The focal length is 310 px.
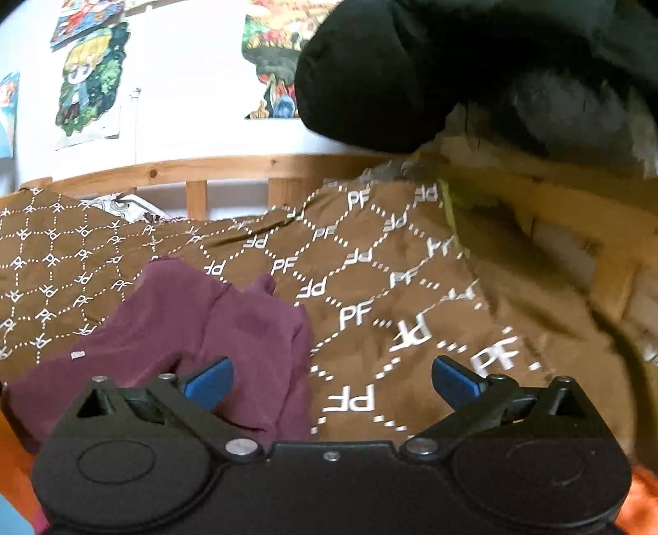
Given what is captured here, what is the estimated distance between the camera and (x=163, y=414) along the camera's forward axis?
0.070 meters

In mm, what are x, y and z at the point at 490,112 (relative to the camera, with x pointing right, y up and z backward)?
(205, 223, -319)

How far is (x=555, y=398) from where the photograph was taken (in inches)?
2.67

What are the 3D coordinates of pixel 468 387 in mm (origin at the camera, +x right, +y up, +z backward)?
(47, -36, -96)

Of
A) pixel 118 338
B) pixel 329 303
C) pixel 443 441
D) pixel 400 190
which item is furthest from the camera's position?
pixel 400 190

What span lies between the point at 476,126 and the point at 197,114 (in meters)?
0.609

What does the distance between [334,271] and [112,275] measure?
35.3 centimetres

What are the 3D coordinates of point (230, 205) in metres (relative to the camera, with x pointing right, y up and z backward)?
(-0.235, 0.178, -0.661)

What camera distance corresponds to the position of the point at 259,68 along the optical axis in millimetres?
581

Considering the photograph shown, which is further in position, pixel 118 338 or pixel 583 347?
pixel 118 338

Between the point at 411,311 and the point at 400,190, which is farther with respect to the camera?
the point at 400,190

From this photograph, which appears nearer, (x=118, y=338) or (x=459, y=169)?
(x=118, y=338)

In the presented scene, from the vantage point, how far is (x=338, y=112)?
0.384 metres

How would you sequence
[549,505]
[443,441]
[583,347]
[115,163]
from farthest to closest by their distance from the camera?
[115,163] > [583,347] > [443,441] > [549,505]

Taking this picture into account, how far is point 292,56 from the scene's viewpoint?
1.894ft

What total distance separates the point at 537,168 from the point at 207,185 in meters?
0.636

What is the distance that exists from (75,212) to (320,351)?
23.81 inches

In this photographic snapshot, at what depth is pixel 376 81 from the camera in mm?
333

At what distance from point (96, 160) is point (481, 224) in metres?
0.896

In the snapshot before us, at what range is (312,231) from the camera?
0.432 metres

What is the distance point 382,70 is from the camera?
322 mm

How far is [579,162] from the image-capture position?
22.8 cm

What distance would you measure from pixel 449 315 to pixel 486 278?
0.086 m
